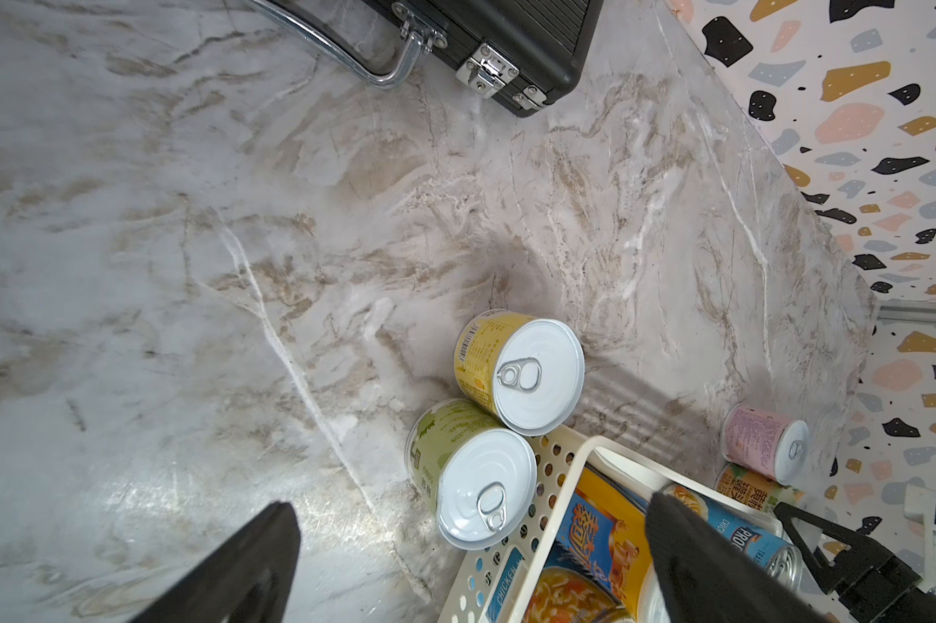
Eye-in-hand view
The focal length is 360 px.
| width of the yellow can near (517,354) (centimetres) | 9.3 |
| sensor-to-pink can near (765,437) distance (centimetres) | 42.4 |
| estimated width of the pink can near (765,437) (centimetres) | 6.8 |
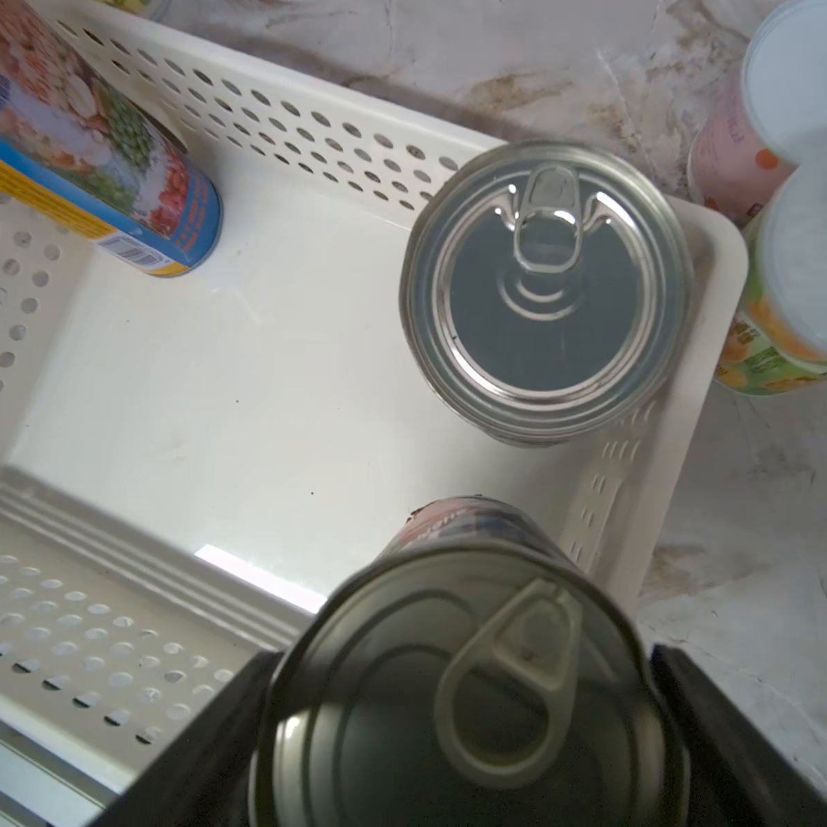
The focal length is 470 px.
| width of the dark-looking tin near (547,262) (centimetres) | 8.5 |
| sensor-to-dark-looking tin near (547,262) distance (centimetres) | 14.0 |
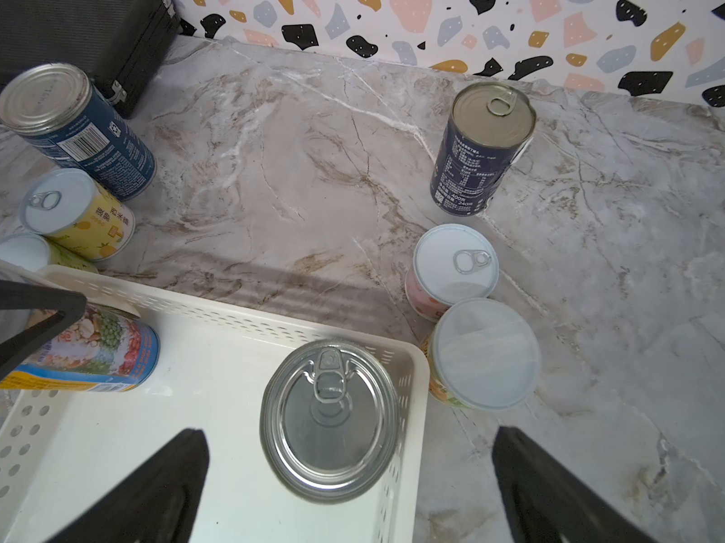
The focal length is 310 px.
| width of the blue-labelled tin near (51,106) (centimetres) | 8.0 |
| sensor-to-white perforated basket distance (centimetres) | 31.2 |
